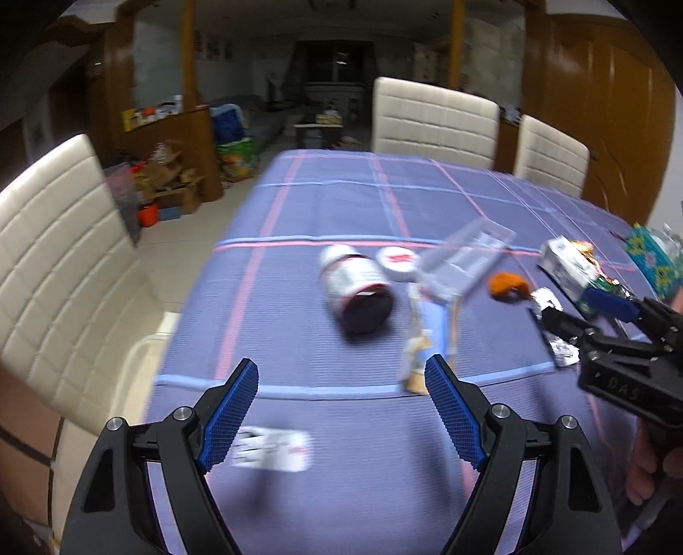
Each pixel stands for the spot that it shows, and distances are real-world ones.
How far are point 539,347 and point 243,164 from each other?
2.657m

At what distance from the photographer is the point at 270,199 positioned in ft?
1.145

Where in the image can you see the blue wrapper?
(427, 341)

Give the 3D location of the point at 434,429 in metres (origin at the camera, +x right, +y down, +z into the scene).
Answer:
(0.057, 0.087, 0.140)

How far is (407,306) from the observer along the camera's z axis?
0.700ft

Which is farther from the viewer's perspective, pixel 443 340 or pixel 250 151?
pixel 250 151

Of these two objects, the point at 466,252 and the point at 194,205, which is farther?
the point at 194,205

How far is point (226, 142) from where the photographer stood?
2098 millimetres

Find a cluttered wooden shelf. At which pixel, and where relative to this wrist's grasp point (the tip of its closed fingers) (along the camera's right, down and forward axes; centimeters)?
(170, 146), offset (-142.0, -122.5, 146.5)

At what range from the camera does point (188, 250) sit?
1520 millimetres

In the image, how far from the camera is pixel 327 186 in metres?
0.383

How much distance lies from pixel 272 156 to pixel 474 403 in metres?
3.359

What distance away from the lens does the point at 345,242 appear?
10.82 inches

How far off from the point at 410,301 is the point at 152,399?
0.725 feet

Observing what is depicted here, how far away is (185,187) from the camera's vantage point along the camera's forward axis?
1714 millimetres

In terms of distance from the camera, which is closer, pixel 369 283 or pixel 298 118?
pixel 369 283

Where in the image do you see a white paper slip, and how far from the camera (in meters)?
(273, 448), 0.130 meters

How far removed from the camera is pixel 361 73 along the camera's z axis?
4280 mm

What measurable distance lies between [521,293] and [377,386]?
0.605 ft

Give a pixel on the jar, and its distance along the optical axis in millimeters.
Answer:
(358,290), 167 millimeters

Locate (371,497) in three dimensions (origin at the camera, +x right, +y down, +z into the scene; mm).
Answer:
(16, 114, 110)
